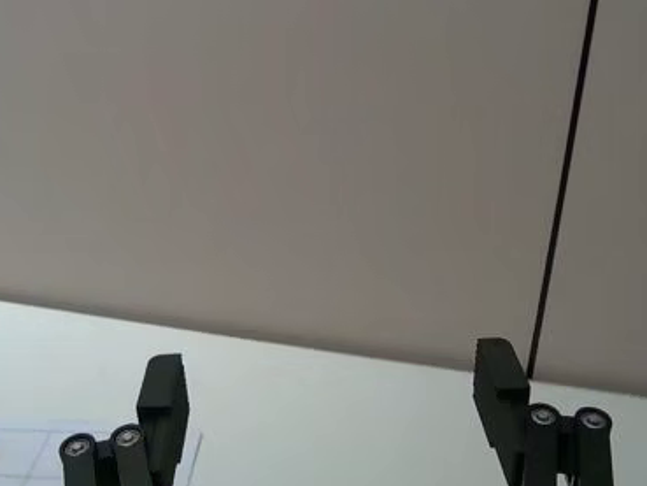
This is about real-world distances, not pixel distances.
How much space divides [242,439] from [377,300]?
11.9cm

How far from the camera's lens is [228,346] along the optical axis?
470 mm

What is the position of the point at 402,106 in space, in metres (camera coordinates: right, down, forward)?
(0.044, -0.076, 0.379)

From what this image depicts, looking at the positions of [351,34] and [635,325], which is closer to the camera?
[351,34]

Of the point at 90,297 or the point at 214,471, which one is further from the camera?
the point at 90,297

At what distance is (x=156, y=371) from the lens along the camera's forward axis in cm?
16.6

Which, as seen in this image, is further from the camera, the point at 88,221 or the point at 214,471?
the point at 88,221

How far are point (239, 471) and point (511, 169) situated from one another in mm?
223

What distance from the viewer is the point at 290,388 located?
1.427ft

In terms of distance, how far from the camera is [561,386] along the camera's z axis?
43.8 centimetres

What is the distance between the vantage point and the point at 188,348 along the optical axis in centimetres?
46.8

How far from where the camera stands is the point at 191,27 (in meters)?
0.39

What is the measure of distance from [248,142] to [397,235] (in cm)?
10.6

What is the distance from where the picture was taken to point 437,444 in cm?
40.1

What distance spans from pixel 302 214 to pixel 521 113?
0.475ft

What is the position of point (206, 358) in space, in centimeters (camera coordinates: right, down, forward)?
(-7.7, 7.5, 45.8)

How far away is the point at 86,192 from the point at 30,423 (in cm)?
15.0

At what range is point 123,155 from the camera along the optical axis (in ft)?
1.45

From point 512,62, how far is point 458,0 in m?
0.04

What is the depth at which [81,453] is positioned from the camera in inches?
5.84

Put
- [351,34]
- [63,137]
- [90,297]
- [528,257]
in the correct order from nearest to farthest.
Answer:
[351,34] < [528,257] < [63,137] < [90,297]

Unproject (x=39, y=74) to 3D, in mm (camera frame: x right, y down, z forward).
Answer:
(-180, -107, 428)

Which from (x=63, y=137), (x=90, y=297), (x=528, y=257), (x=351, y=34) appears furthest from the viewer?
(x=90, y=297)
